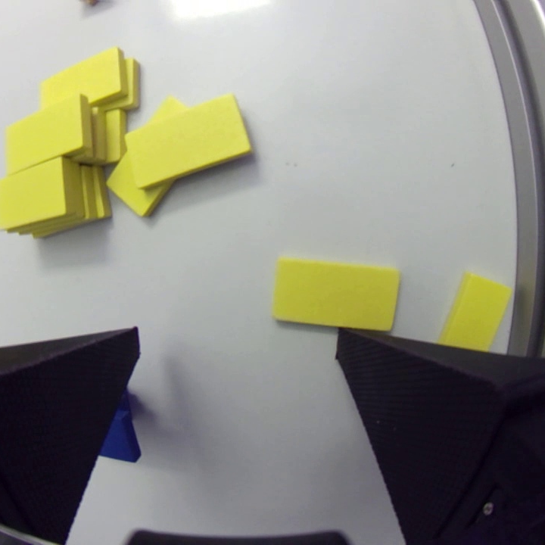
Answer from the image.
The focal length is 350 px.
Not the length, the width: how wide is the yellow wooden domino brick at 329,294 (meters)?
About 0.021 m across.

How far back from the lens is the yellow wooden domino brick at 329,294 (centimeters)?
Around 11.0 cm.

